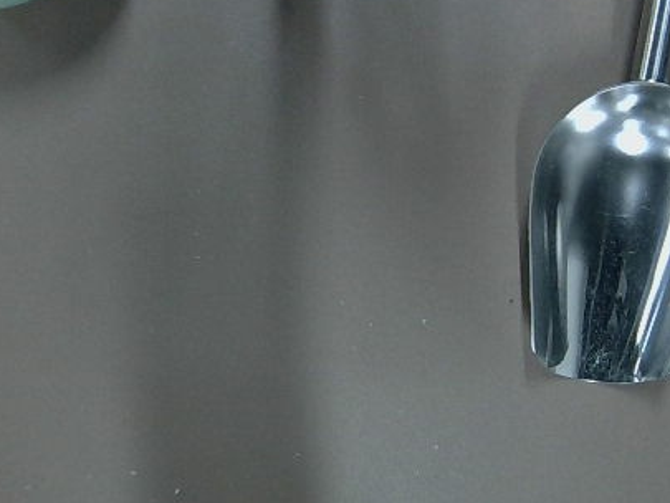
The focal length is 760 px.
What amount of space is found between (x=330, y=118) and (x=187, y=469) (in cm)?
19.3

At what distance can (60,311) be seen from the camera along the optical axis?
40.0 centimetres

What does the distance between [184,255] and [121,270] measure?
0.033 metres

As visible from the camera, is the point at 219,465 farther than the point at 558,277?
Yes

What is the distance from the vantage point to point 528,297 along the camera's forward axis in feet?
1.262

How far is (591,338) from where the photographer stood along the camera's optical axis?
1.201 ft

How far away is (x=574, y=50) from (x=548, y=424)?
190 millimetres

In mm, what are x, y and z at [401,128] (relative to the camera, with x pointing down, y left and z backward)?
(-63, -34, -389)

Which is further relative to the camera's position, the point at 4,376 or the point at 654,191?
the point at 4,376

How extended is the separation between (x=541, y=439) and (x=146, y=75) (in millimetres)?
274

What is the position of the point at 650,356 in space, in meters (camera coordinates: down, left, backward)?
(0.050, -0.149, -0.358)

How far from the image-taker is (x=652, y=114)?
34.2 centimetres

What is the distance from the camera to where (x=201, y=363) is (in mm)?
395

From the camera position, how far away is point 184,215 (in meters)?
0.396

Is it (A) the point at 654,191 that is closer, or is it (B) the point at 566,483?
(A) the point at 654,191

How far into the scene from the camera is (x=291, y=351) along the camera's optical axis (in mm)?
392

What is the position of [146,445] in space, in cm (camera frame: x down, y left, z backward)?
(9.9, 9.6, -39.7)

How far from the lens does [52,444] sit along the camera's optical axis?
0.400 metres

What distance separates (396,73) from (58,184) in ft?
0.603

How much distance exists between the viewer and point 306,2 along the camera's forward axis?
393 millimetres

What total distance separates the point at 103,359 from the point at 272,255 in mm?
102
